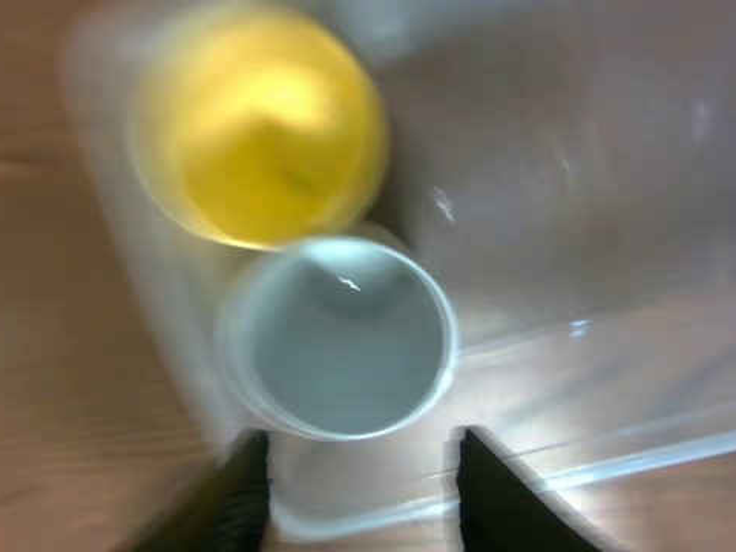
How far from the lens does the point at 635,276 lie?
252mm

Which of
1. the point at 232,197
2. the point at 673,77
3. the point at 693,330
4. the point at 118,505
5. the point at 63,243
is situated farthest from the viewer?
the point at 118,505

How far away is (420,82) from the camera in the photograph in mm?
245

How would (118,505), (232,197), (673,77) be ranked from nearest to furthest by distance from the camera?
(232,197)
(673,77)
(118,505)

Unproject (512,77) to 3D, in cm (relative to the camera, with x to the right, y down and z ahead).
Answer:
(6.9, -9.5, 24.0)

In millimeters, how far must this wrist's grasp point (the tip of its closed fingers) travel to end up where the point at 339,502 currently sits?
221

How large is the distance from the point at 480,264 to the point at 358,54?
0.122 m

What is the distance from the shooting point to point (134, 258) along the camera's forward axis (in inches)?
10.93

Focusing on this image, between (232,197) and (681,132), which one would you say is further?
(681,132)

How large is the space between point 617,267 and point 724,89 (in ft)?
0.304

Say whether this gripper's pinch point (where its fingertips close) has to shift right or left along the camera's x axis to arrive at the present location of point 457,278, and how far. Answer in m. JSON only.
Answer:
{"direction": "right", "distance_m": 0.050}

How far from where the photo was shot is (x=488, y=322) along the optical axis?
263 mm

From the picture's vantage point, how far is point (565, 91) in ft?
0.784

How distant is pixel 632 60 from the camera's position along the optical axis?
234 mm

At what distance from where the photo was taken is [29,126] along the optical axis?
26.9 cm

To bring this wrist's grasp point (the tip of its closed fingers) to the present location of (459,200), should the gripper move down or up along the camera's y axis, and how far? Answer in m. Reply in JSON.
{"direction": "up", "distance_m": 0.072}

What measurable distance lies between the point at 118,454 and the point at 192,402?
64mm

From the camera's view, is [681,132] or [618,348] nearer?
[681,132]

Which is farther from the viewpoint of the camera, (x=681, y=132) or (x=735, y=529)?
(x=735, y=529)

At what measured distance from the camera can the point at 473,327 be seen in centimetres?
26.5

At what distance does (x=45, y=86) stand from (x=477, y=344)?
273 mm

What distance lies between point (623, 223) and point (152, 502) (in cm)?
31.5

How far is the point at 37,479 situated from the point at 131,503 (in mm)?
65

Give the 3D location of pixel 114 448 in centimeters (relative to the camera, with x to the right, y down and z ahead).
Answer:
(-15.8, 10.7, 30.2)

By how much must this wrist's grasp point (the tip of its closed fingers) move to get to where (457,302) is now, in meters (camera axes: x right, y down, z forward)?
(0.051, -0.020, 0.168)

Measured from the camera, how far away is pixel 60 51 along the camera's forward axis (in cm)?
26.0

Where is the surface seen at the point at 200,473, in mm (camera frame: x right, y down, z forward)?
(-102, 120, 298)
